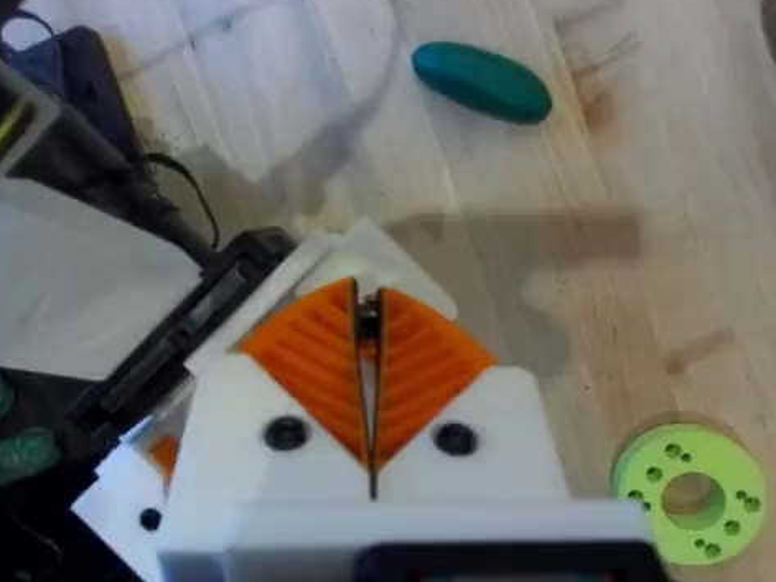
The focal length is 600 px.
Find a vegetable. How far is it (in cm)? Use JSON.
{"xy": [481, 81], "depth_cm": 36.4}
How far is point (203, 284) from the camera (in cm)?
21.8
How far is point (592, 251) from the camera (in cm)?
39.2
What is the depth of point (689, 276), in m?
0.386
